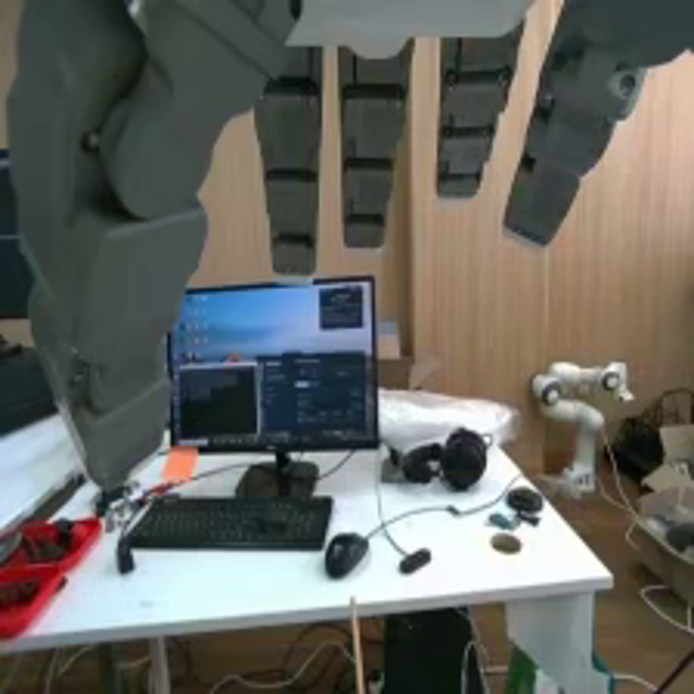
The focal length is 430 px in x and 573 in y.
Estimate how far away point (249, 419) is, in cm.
106.5
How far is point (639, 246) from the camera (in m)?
2.637
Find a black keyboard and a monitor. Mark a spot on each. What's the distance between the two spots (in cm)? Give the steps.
Black keyboard: at (168, 522), depth ≈ 94.5 cm
Monitor: at (280, 370), depth ≈ 105.6 cm
Difference in the image plane ≈ 34.2 cm
Depth difference = 105.6 - 94.5 = 11.1 cm
Total distance = √(difference in the image plane² + depth difference²) = √(34.2² + 11.1²) = 36.0 cm
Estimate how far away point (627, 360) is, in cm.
271.2
